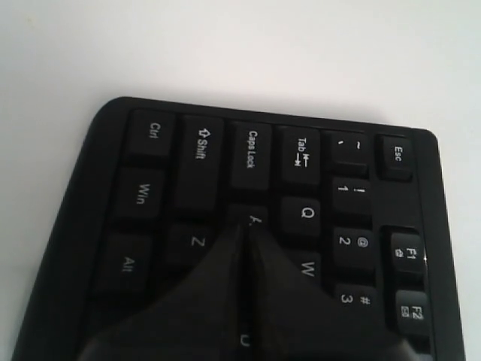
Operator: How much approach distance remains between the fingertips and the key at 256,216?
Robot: 1.6cm
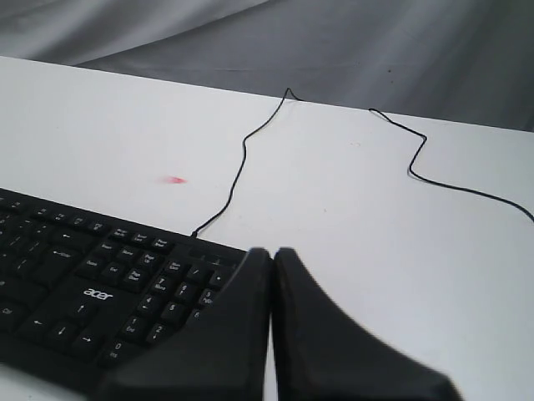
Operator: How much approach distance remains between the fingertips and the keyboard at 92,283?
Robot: 15.7cm
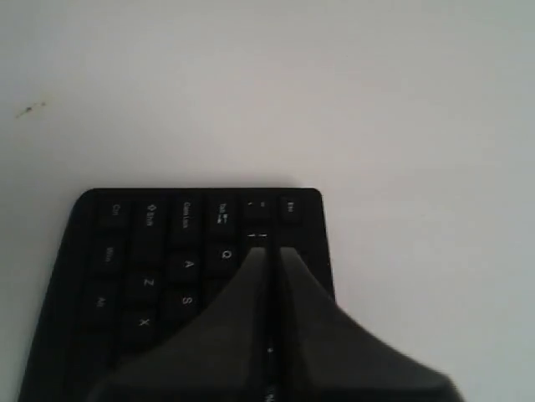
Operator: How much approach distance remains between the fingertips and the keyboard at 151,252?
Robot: 8.6cm
